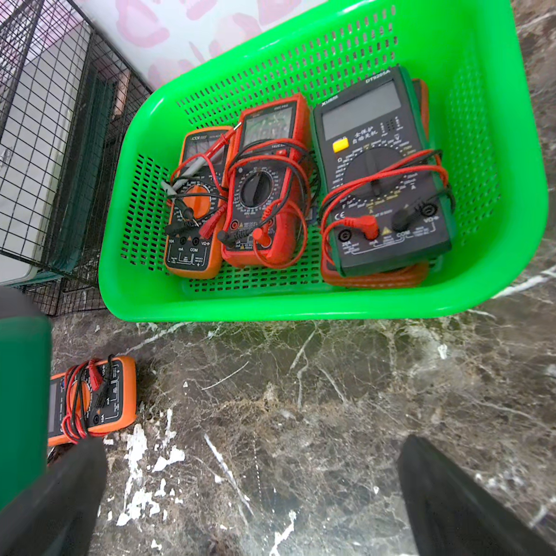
Operator: how far do I still have to push forward to be even with the basket seen at <291, 308>
Robot: 12.9 centimetres
Operator: Lateral offset, tool tip to the basket seen at <291, 308>?
Robot: Right 2.8 centimetres
